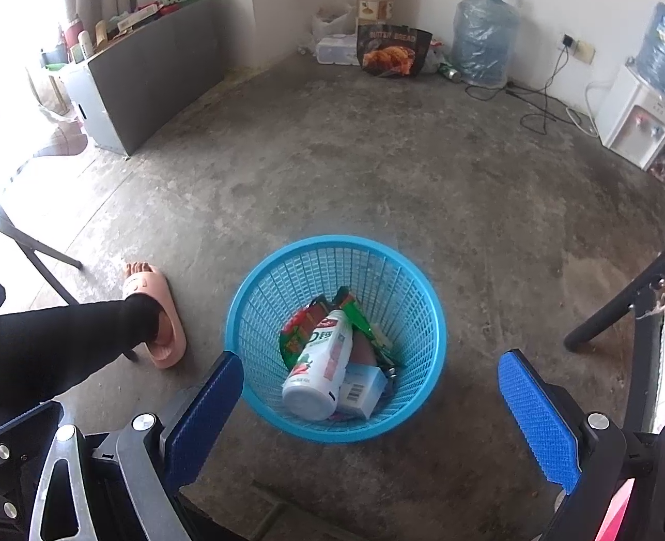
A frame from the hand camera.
Judging by eye, pixel (320, 493) is forty-four centimetres from the camera.
The Euclidean distance from pixel (281, 14) to pixel (320, 493) measures one hundred sixty-five centimetres.
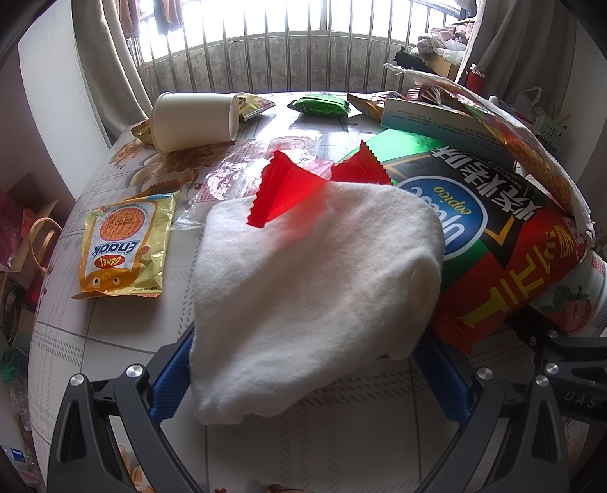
Judging by eye, pixel (321, 304) is eight centimetres from the camera.
The Euclidean distance from pixel (305, 72) to pixel (321, 304) measures two hundred two centimetres.
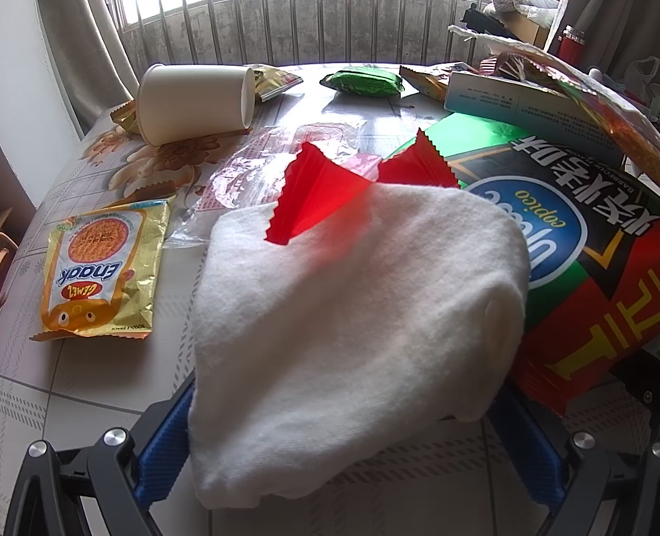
Judging by eye, pixel (206, 491) is seven centimetres from the camera.
The Euclidean distance from pixel (227, 26) to pixel (474, 333) measures two hundred nine centimetres.
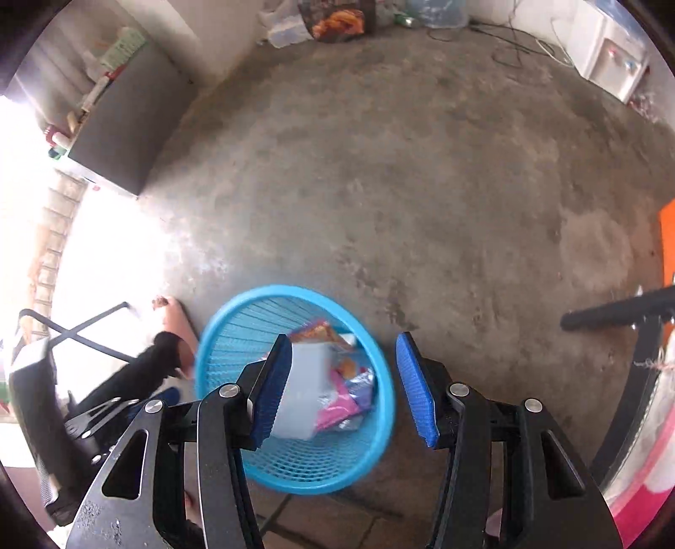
Judging by eye, pixel (261, 321) is thirty-five centimetres from the camera.
The Euclidean distance from pixel (261, 321) to pixel (538, 383) measures fifty-one centimetres.
